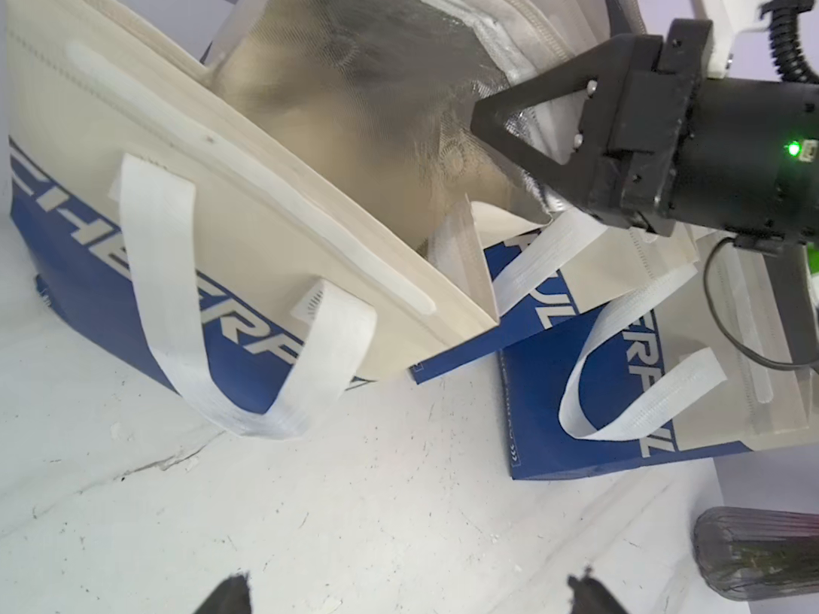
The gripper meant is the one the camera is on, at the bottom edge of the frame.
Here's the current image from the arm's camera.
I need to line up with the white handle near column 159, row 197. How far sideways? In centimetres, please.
Left 8.3 cm.
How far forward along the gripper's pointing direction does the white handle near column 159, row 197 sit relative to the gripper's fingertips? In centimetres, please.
About 10.1 cm.
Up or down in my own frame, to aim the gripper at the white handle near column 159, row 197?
Up.
